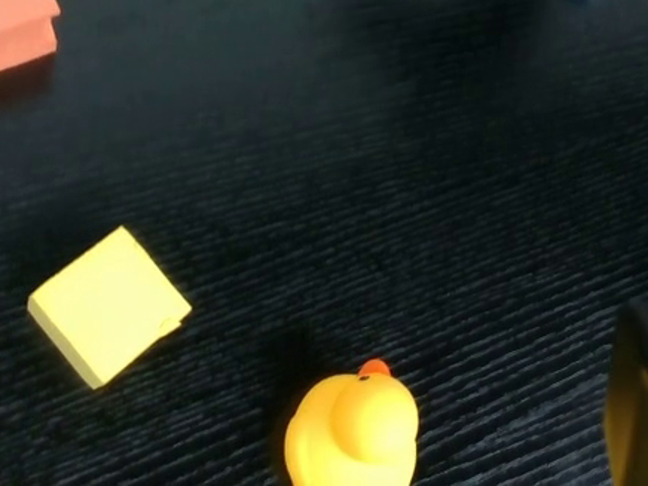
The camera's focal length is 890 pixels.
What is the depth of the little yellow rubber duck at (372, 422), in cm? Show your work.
Physical size ≈ 4.4 cm
Endpoints: (290, 422), (418, 422)
Size in pixels = 418 - 290 = 128 px
Distance = focal length * physical size / size in pixels = 890 * 4.4 / 128 = 30.6 cm
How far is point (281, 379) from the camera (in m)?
0.33
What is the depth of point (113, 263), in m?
0.29
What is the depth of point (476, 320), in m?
0.36
